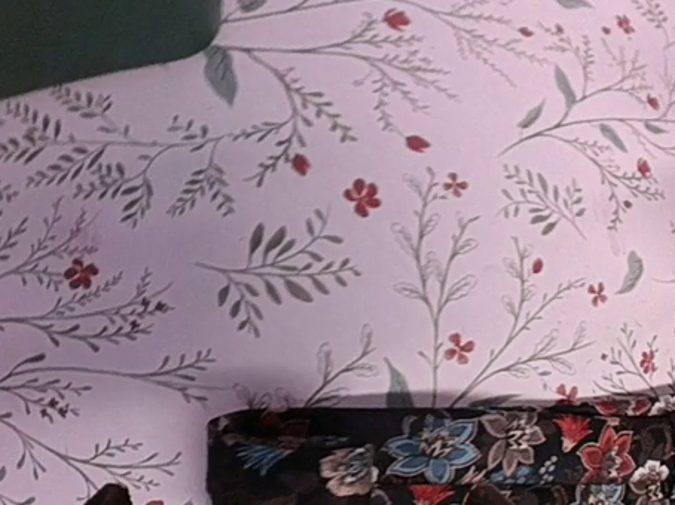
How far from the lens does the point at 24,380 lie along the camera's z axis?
182 mm

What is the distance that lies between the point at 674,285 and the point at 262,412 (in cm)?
23.1

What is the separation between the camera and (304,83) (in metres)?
0.233

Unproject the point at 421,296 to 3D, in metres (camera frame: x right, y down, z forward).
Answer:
(0.037, 0.019, 0.219)

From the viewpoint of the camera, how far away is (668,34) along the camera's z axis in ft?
0.964

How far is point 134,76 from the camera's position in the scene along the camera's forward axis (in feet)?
0.722

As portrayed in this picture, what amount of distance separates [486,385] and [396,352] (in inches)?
1.78

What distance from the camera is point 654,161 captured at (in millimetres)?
262

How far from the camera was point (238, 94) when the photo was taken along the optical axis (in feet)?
0.742

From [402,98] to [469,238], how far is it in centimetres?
7.5

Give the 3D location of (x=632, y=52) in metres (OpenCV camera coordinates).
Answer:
(0.197, -0.131, 0.280)

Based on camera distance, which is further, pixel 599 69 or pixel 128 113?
pixel 599 69

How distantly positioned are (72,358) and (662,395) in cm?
28.6

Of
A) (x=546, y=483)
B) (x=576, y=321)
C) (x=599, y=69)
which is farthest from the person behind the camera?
(x=599, y=69)

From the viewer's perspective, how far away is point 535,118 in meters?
0.251

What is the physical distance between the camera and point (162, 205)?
0.209m

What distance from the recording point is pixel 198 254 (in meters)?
0.207

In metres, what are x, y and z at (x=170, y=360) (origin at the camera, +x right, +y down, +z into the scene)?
(-0.068, 0.044, 0.196)

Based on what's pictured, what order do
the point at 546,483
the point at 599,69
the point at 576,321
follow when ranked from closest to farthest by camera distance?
the point at 546,483, the point at 576,321, the point at 599,69

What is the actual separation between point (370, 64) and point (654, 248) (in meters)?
0.185

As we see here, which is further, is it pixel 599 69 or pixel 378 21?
pixel 599 69

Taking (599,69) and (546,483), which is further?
(599,69)

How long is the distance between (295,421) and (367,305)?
57 mm
